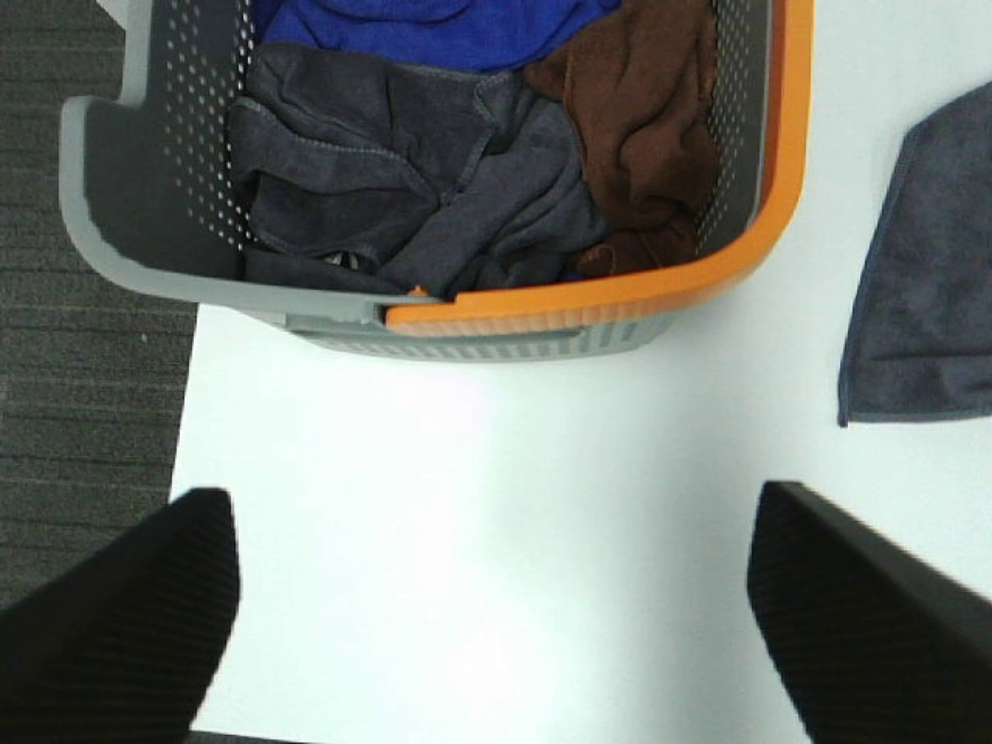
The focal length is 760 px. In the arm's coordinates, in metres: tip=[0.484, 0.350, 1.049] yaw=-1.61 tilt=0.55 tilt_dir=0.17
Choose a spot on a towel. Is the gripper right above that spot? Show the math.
Towel: at (930, 296)
Spot straight below the gripper: (550, 492)
Error right in the picture ≈ 0.213 m
Error up in the picture ≈ 0.111 m
Picture right, in the arm's axes = (cos(yaw), sin(yaw)) = (cos(-1.61), sin(-1.61)) = (-0.039, -0.999)
Picture up, in the arm's axes = (-sin(yaw), cos(yaw)) = (0.999, -0.039)
Move = error right * picture right + error up * picture up = 0.213 * (-0.039, -0.999) + 0.111 * (0.999, -0.039) = (0.103, -0.217) m
New position = tip + move = (0.484, 0.350) + (0.103, -0.217) = (0.587, 0.133) m
Distance to move = sqrt(0.103^2 + (-0.217)^2) = 0.240 m
Lined up (within 0.02 m)? 0.240 >= 0.02, so no
